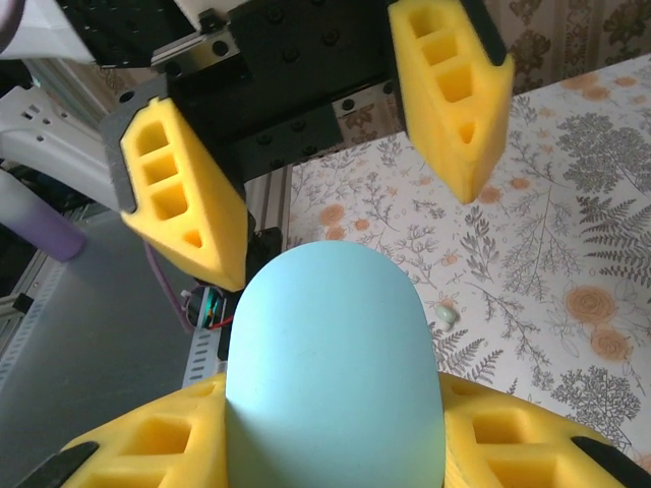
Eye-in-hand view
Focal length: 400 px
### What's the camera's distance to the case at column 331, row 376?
Around 7.1 centimeters

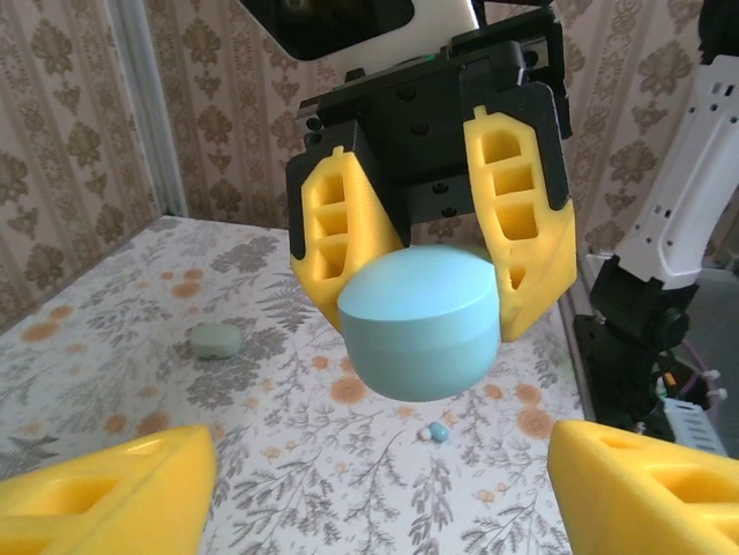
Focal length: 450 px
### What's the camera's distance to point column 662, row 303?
Around 42.7 centimeters

